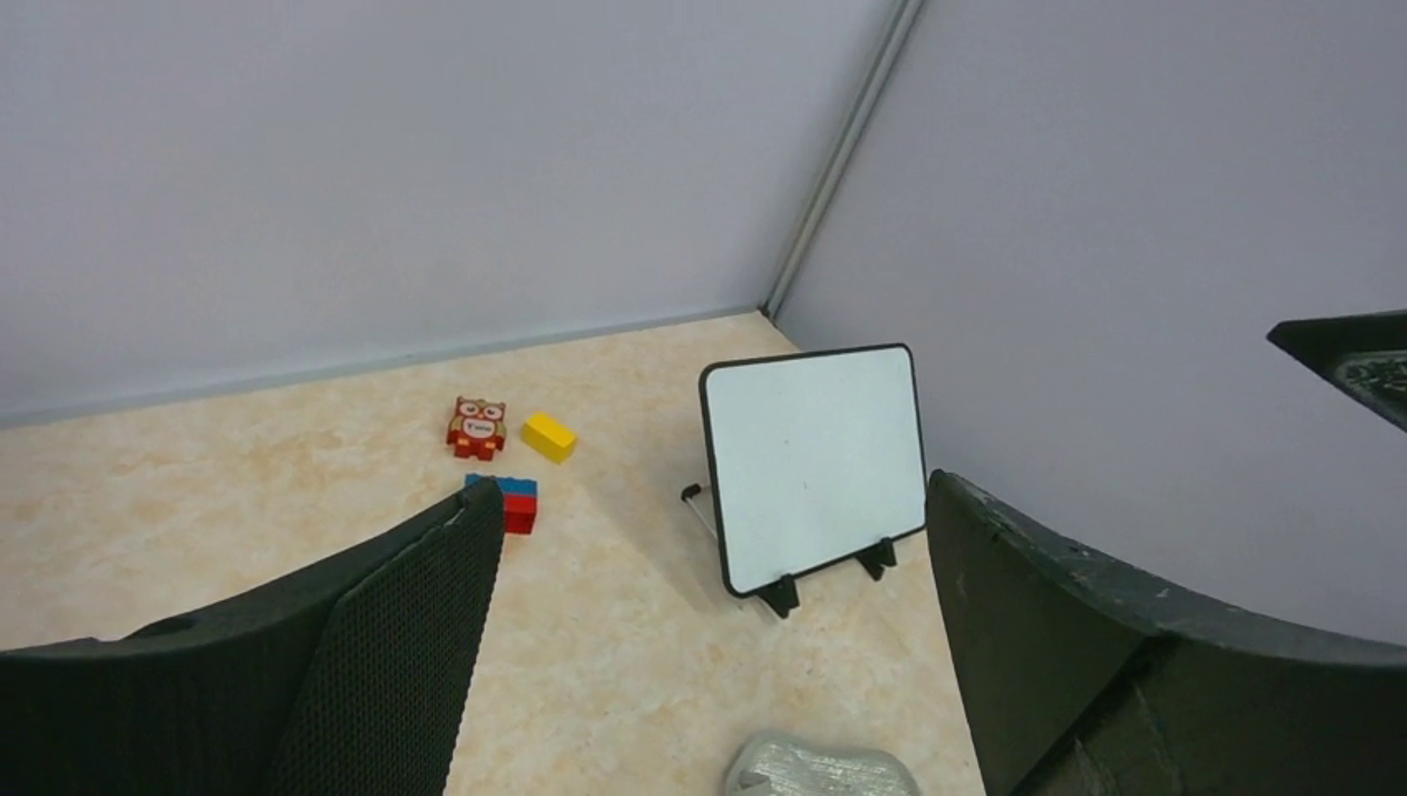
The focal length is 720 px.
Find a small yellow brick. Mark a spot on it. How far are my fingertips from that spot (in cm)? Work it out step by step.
Where the fingertips would meet: pixel (715, 491), depth ≈ 14.9 cm
Small yellow brick: pixel (550, 438), depth ≈ 71.8 cm
Ahead = object depth − fingertip depth = 71.8 − 14.9 = 56.9 cm
Right of the fingertips ≈ -16.6 cm
Down from the fingertips ≈ 2.1 cm
Straight-line distance = √(ahead² + right² + down²) = √(56.9² + (-16.6)² + 2.1²) = 59.3 cm
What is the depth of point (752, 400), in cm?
65.1
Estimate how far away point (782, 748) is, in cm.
57.4
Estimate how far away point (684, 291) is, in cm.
100.7
